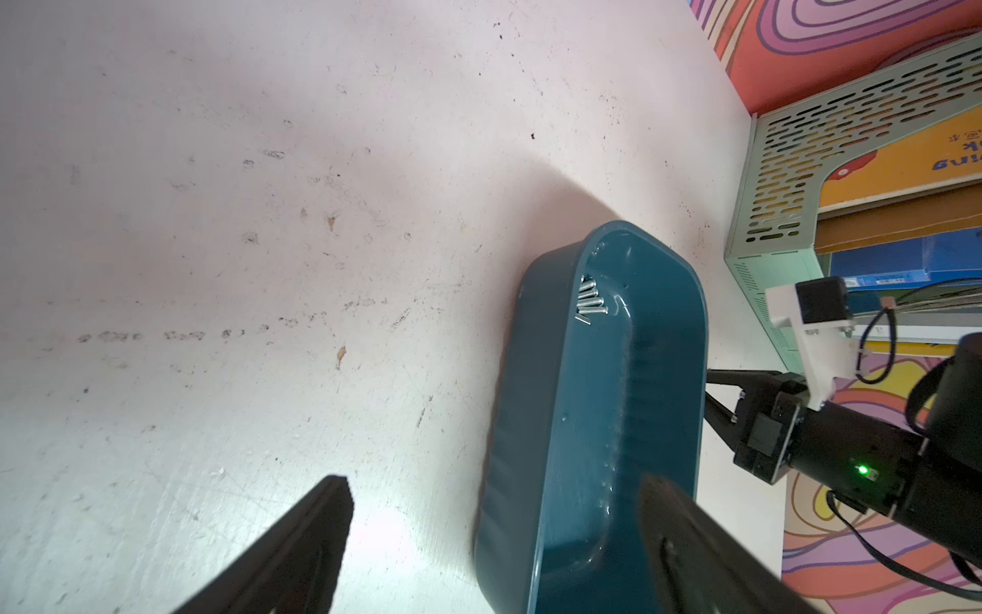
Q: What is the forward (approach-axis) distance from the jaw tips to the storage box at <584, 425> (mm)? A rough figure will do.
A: 145 millimetres.
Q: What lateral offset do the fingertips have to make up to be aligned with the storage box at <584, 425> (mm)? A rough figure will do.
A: Right by 76 millimetres.
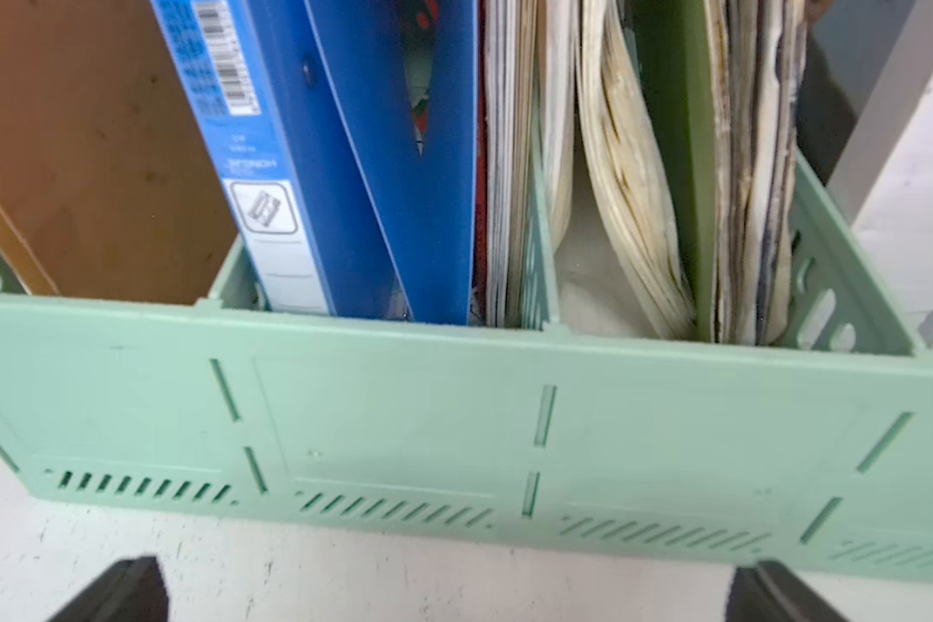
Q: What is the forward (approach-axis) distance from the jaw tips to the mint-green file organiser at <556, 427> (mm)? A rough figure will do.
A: 53 millimetres.
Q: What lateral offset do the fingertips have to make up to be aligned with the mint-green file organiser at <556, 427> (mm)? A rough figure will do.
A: Right by 22 millimetres.
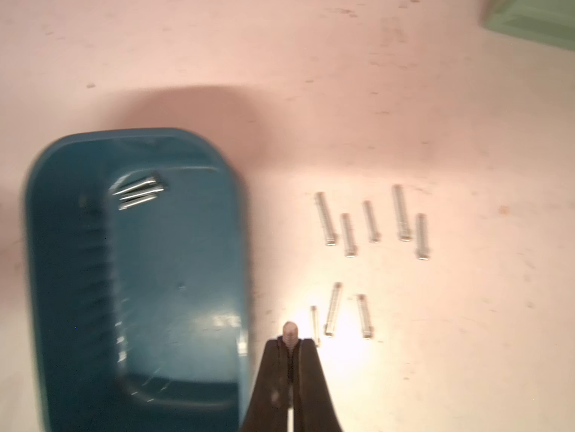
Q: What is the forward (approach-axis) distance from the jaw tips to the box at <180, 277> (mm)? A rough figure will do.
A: 126 millimetres.
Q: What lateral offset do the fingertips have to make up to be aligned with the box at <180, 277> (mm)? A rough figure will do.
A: Left by 114 millimetres.
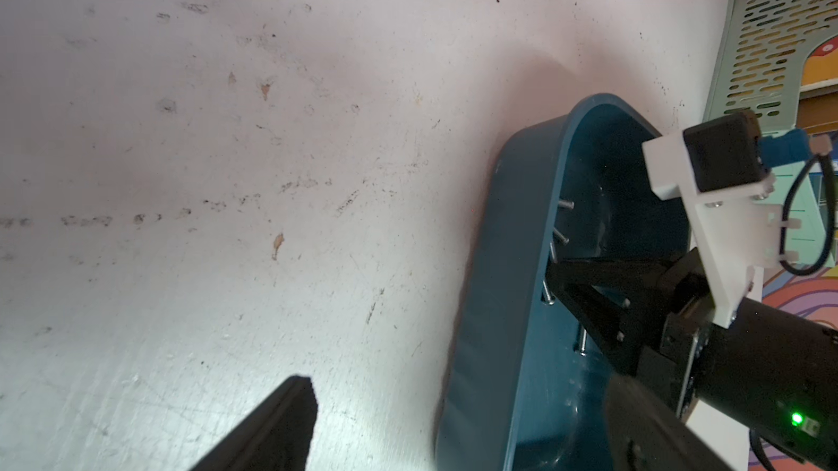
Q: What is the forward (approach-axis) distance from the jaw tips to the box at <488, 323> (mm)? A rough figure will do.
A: 82 millimetres.
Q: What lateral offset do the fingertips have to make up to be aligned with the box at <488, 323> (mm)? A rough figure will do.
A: Right by 18 millimetres.
